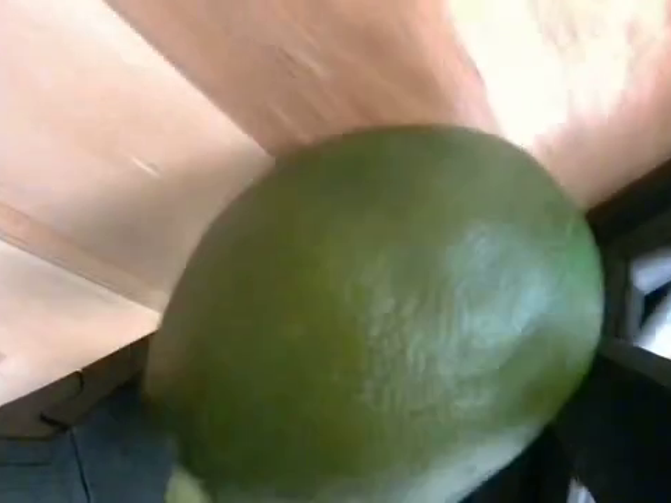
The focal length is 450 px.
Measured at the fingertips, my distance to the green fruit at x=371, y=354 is 4.5 cm.
